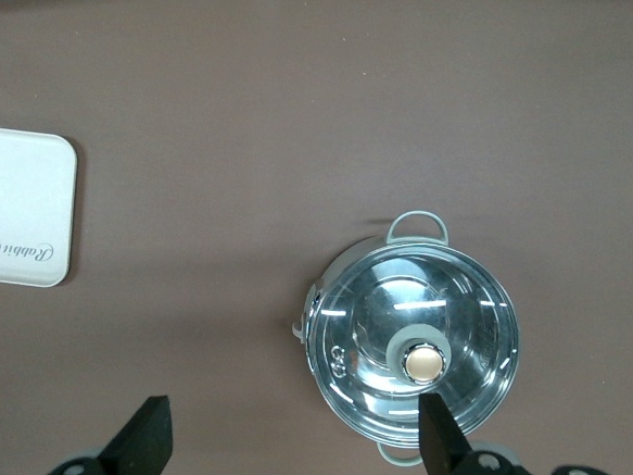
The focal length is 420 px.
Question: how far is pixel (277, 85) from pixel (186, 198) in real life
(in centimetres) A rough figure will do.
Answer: 21 centimetres

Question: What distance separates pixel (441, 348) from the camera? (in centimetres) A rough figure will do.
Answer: 43 centimetres

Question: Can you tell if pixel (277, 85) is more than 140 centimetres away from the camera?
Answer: No

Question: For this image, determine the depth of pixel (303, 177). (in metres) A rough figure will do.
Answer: 0.60 metres

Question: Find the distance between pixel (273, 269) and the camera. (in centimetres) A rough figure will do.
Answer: 61 centimetres

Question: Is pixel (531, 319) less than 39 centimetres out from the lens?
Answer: No

